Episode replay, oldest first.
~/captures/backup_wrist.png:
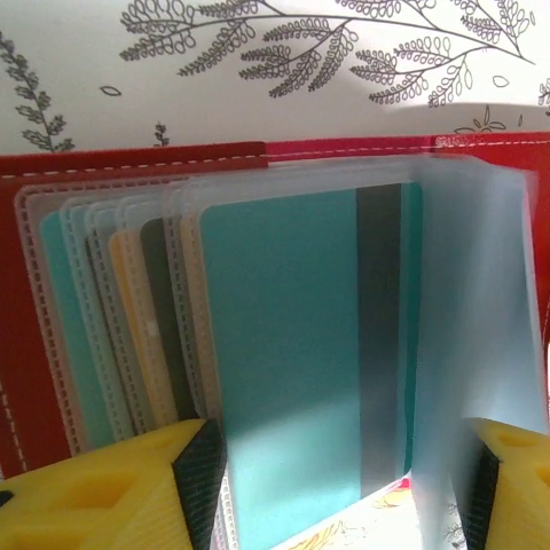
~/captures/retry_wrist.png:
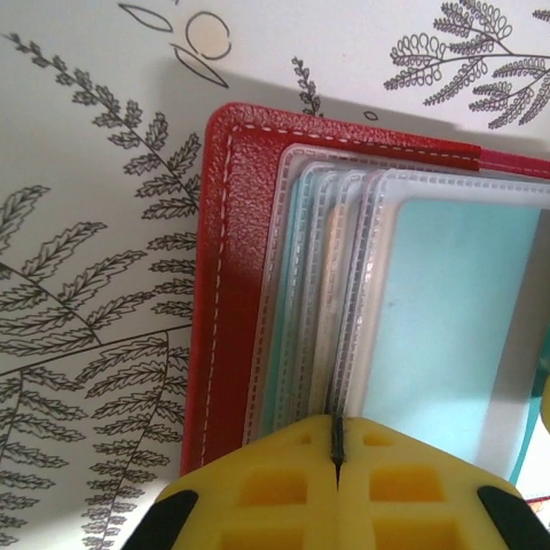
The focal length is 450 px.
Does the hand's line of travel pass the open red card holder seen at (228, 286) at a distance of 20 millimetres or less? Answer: Nope
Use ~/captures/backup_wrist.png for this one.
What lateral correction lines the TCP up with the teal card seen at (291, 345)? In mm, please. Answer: 10 millimetres left
